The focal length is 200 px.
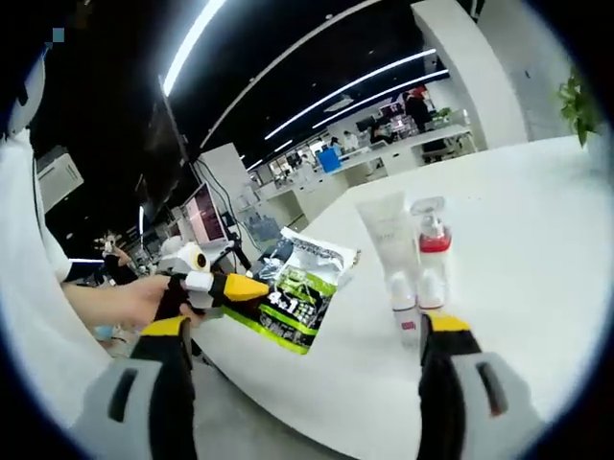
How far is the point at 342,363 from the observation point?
0.762 ft

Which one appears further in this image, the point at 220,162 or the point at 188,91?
the point at 220,162

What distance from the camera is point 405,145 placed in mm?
2159

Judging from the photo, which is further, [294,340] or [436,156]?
[436,156]

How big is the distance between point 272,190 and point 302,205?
0.942m

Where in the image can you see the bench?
(537, 249)

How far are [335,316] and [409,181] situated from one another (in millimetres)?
750

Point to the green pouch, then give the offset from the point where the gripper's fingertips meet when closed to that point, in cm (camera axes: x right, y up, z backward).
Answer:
[297, 293], offset (-1.9, -1.6, -8.4)

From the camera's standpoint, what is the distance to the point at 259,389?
23.4 cm

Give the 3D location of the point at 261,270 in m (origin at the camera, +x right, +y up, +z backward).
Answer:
(-0.054, -0.052, -0.242)

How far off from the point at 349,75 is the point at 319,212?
3.162 metres

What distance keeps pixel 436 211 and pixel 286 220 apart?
3972mm

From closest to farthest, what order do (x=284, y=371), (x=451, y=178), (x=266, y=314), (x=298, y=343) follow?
(x=298, y=343)
(x=266, y=314)
(x=284, y=371)
(x=451, y=178)

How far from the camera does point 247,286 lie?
209 mm

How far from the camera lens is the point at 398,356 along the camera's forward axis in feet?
0.659

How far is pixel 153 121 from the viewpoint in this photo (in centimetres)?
49.9

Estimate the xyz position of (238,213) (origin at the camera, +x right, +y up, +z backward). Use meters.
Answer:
(-1.457, 0.338, -4.211)

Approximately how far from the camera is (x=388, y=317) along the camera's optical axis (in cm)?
27.2

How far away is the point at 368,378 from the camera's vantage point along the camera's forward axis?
0.632 feet

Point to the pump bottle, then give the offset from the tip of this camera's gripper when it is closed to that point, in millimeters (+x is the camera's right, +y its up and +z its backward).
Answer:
(429, 249), offset (121, 33, -57)
